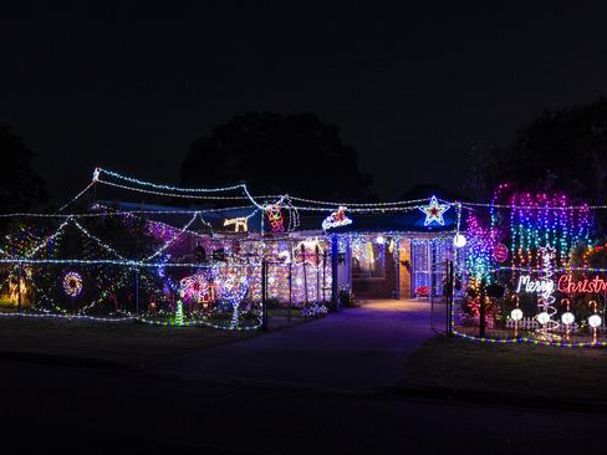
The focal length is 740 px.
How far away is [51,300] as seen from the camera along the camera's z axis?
21319 mm

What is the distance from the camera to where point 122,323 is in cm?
1816

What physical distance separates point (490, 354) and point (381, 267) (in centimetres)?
1408

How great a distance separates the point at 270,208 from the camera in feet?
70.5

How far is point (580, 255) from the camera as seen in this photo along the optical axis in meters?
16.7

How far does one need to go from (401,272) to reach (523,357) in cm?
1444

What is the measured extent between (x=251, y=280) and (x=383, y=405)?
38.5ft

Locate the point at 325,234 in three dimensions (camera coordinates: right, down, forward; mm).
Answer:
(651, 205, 22190)

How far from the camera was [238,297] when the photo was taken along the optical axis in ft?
59.2

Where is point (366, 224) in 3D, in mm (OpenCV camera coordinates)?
(2083, -103, 24617)

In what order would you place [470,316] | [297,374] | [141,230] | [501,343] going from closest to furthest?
[297,374]
[501,343]
[470,316]
[141,230]

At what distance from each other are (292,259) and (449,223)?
17.0ft

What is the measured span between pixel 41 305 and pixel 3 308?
6.37ft

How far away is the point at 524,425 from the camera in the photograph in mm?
7988

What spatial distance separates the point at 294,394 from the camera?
32.3 feet

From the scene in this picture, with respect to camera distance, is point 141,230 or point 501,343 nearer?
point 501,343

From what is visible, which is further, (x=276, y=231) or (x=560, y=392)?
(x=276, y=231)

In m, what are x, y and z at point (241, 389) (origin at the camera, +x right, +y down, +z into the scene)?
(-0.85, 2.23, 10.19)

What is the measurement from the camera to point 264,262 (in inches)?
635

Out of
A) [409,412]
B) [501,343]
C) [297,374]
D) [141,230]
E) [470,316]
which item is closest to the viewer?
[409,412]

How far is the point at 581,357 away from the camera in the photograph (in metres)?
12.3

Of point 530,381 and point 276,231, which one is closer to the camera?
point 530,381

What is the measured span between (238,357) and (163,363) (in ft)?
4.17
